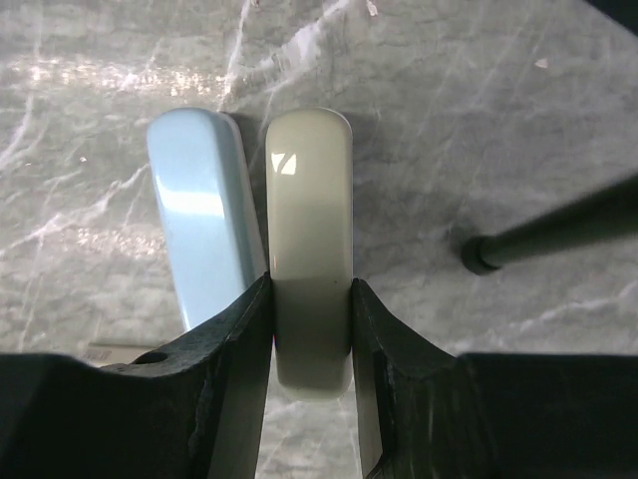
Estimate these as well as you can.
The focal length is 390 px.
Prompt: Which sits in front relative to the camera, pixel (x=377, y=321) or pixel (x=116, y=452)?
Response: pixel (x=116, y=452)

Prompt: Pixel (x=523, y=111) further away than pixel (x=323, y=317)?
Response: Yes.

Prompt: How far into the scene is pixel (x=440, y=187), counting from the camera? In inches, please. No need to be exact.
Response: 7

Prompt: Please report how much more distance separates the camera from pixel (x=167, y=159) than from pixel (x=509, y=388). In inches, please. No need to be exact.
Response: 4

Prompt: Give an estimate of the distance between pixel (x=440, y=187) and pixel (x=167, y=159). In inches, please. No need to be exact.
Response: 5

